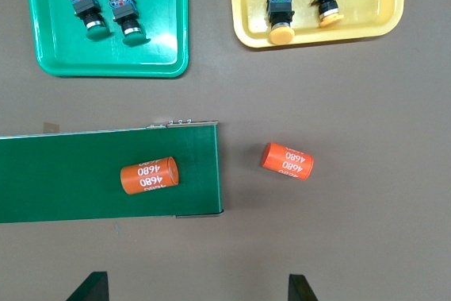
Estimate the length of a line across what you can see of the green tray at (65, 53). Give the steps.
Actual size: about 25.3 cm
Opposite edges: (32, 27), (187, 27)
Apparent size = 187 - 32 = 155 px
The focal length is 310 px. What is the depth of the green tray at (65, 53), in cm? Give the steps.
Depth = focal length * actual size / apparent size = 310 * 25.3 / 155 = 50.6 cm
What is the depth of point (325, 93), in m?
0.535
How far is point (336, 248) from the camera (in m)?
0.612
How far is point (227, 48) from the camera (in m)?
0.519
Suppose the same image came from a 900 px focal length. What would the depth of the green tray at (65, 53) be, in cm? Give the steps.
Depth = focal length * actual size / apparent size = 900 * 25.3 / 155 = 146.9 cm
